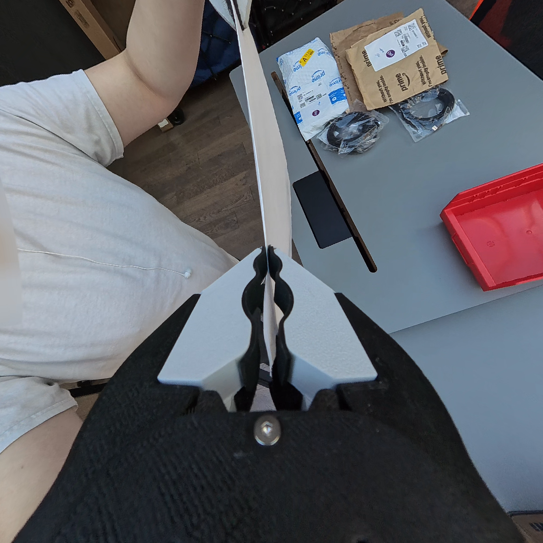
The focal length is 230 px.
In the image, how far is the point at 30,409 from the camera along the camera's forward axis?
292 millimetres

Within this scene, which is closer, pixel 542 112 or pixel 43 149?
pixel 43 149

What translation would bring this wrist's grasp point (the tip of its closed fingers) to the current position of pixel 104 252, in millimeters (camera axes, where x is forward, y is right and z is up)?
(203, -259, 16)

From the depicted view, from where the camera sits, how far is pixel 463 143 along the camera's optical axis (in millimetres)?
617

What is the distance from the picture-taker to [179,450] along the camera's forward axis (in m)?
0.047

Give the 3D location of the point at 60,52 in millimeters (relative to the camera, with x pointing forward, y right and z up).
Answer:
(1948, -1803, 1873)

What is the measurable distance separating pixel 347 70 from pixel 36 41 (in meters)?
2.724

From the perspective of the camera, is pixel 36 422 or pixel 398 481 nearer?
pixel 398 481

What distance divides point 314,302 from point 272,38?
3.009m

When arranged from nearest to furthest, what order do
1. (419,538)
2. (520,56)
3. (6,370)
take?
(419,538), (6,370), (520,56)

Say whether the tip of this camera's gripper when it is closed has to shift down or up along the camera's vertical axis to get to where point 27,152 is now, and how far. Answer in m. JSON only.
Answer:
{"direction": "up", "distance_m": 0.155}

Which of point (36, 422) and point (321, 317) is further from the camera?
point (36, 422)

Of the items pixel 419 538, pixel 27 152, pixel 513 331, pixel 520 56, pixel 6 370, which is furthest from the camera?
pixel 520 56

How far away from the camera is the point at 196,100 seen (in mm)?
2438

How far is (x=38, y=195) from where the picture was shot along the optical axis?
0.318m

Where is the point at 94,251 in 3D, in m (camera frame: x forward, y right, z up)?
(0.346, -0.269, 0.030)

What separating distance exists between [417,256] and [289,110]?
0.687 metres

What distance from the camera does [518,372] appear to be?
1.762ft

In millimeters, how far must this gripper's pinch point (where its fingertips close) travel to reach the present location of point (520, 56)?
1162

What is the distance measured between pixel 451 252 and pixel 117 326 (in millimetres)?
721

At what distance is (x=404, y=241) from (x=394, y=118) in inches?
15.85

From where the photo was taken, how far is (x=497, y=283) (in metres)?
0.511

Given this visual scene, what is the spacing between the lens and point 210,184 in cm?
204.6

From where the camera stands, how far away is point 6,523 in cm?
23.5

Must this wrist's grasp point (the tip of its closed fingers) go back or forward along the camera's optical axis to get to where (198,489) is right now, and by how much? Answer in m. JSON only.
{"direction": "back", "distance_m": 0.111}

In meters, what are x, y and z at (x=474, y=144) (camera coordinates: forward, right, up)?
(0.609, 0.543, 0.341)
